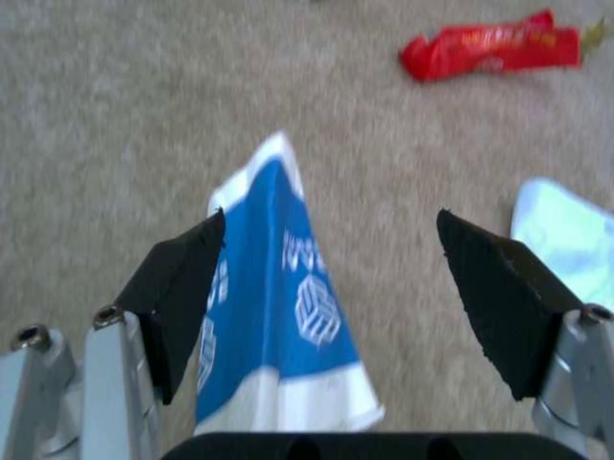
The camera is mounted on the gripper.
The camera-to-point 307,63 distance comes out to 31.5 cm.
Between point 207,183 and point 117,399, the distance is 17.4 cm.
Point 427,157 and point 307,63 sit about 14.0 cm from each other.
